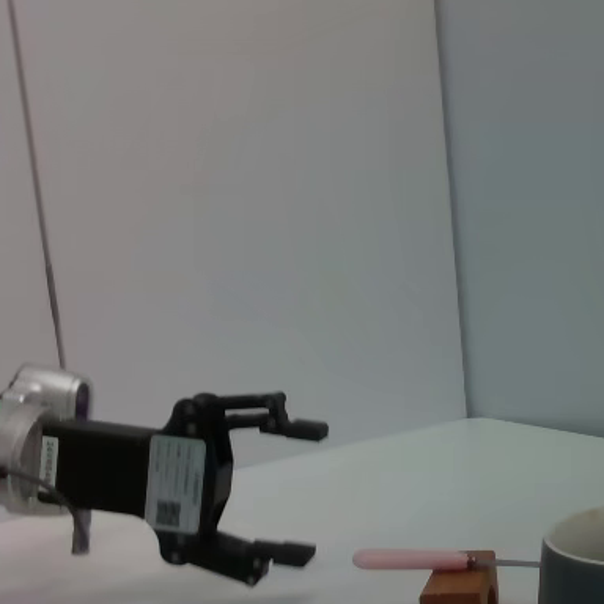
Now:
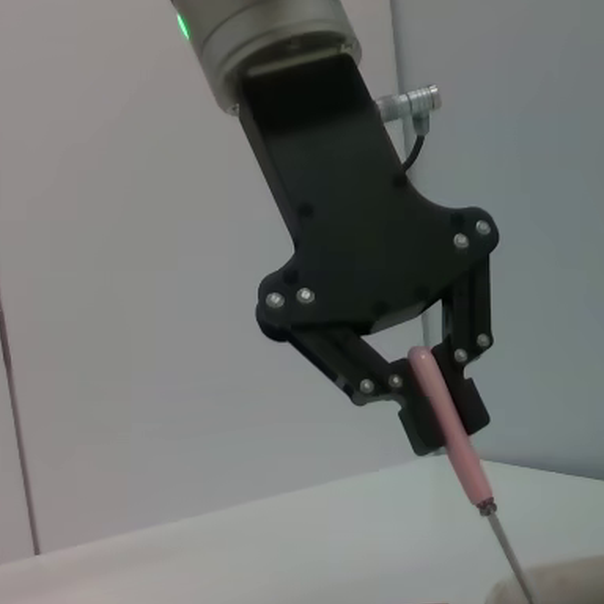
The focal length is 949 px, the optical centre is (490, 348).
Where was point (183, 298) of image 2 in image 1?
[224, 256]
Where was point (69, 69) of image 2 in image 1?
[116, 27]
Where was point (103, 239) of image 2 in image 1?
[147, 197]
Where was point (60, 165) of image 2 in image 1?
[107, 122]
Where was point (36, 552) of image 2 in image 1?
hidden
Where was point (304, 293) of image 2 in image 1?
moved
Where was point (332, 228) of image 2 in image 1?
moved
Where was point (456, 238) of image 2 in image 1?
moved
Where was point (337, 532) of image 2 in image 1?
[375, 487]
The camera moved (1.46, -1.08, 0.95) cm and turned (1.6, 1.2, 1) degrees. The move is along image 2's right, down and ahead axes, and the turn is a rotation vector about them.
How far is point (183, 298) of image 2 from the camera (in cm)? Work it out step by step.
Same point in image 1: (224, 256)
Lens distortion: small
Corrected for the turn = (224, 256) rotated by (-1.6, -1.2, -1) degrees = (202, 287)
Parallax in x = 202 - 183 = 19 px
Pixels from centre = 202 - 490 = -288 px
Depth = (focal length * move right - pixels from centre * move ahead) / parallax = (949 * 1.46 - (-288) * 0.95) / 19 = (1385.54 - (-273.6)) / 19 = 1659.14 / 19 = 87.3 cm
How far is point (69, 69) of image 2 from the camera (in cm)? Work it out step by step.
Same point in image 1: (116, 27)
Lens distortion: too large to triangulate
Estimated depth: about 81.2 cm
